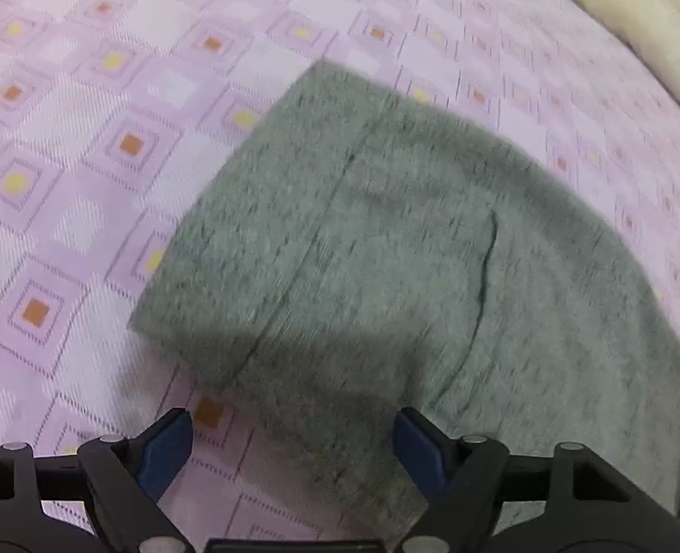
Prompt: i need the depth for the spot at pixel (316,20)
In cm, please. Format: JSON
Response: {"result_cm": 22.8}

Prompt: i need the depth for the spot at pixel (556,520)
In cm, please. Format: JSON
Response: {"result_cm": 6.3}

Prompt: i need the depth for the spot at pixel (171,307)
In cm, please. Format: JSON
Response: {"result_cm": 12.9}

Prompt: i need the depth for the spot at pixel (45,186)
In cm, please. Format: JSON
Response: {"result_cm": 14.3}

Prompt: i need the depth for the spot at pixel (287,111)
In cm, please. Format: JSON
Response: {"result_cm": 16.4}

